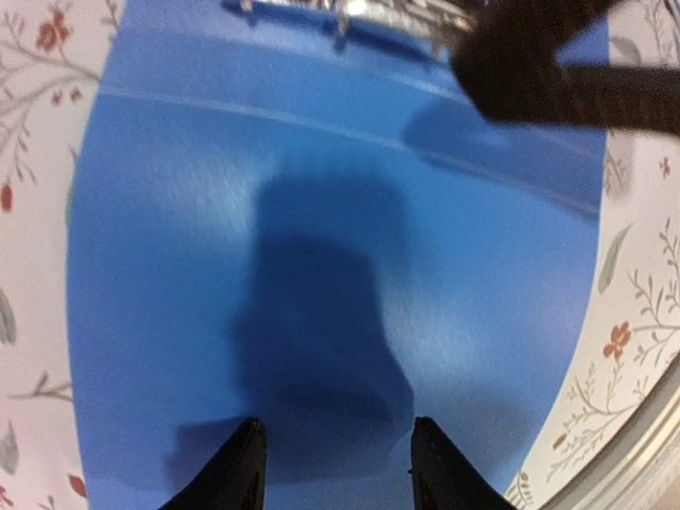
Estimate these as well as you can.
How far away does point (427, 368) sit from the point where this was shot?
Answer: 10.2 cm
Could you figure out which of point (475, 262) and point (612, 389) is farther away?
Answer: point (612, 389)
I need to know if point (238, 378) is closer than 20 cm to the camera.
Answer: yep
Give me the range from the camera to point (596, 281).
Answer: 11.1 cm
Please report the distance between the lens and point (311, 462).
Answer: 10.0 cm
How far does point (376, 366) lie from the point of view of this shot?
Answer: 9.8 cm
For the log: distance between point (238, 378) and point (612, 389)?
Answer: 15.6 cm
